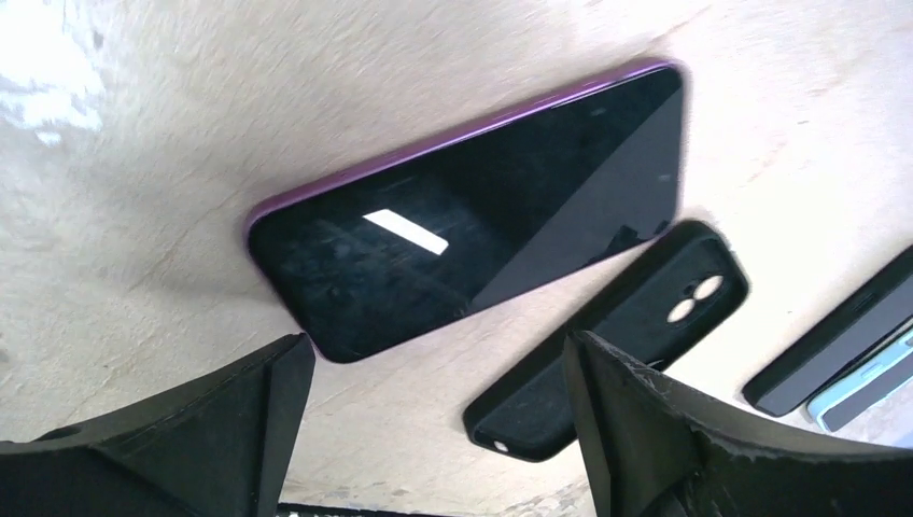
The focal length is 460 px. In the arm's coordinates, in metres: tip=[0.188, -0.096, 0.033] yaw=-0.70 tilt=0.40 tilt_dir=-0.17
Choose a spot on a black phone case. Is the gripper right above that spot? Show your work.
Black phone case: at (518, 419)
Going straight down, the gripper lands at: (420, 299)
Error right in the image ≈ 0.049 m
Error up in the image ≈ -0.102 m
Image right, in the arm's axes = (cos(yaw), sin(yaw)) = (cos(-0.70), sin(-0.70)) = (0.765, -0.644)
Image up, in the arm's axes = (-sin(yaw), cos(yaw)) = (0.644, 0.765)
Move = error right · image right + error up · image up = 0.049 · (0.765, -0.644) + (-0.102) · (0.644, 0.765) = (-0.028, -0.110) m
Target = tip + move = (0.188, -0.096) + (-0.028, -0.110) = (0.160, -0.206) m
Distance to move = √((-0.028)² + (-0.110)²) = 0.114 m
Lined up (within 0.02 m)? 0.114 ≥ 0.02, so no
